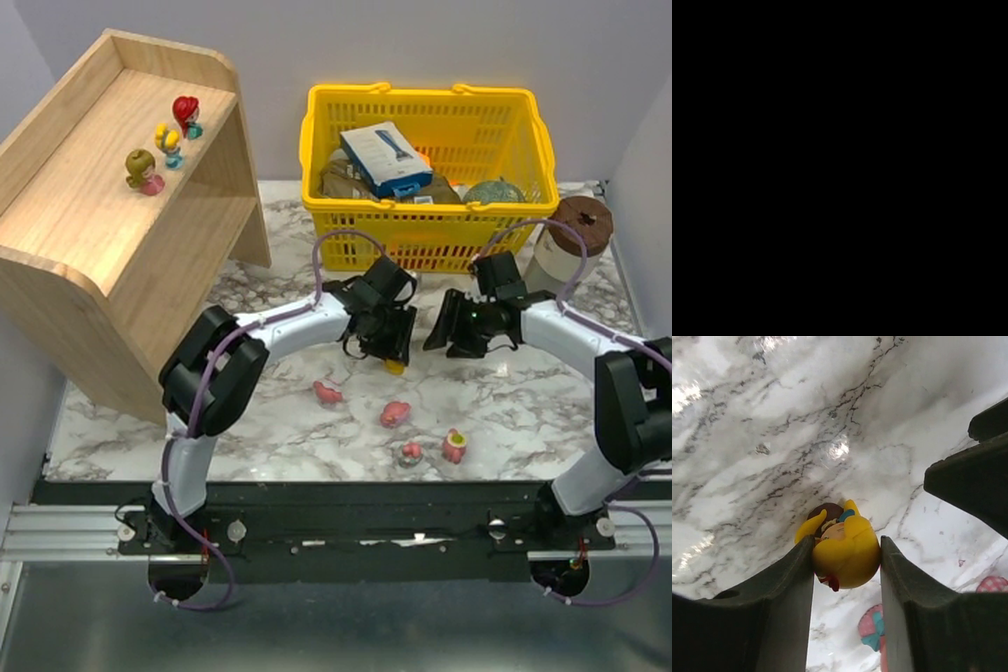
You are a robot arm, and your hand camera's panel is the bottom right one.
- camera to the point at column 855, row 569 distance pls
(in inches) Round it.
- About 5 in from the camera.
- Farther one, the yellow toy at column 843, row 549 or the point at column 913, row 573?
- The yellow toy at column 843, row 549 lies farther out.
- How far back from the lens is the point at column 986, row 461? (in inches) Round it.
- I'd say 4 in.
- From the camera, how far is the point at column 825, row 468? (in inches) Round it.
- 6 in from the camera.
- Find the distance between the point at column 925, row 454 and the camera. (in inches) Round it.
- It's about 7 in away.
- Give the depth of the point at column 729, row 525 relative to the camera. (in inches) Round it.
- Maybe 6 in.
